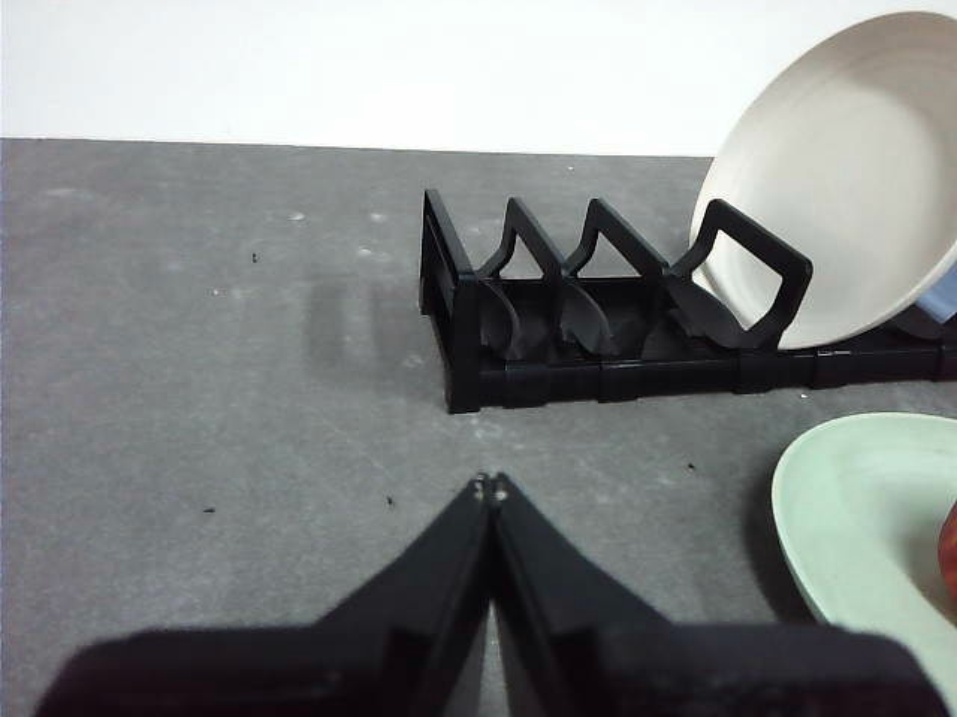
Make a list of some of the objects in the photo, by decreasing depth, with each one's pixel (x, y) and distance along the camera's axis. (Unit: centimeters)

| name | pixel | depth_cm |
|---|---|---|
| black dish rack | [609, 320] | 42.7 |
| white plate | [848, 156] | 40.7 |
| white plate | [862, 502] | 31.0 |

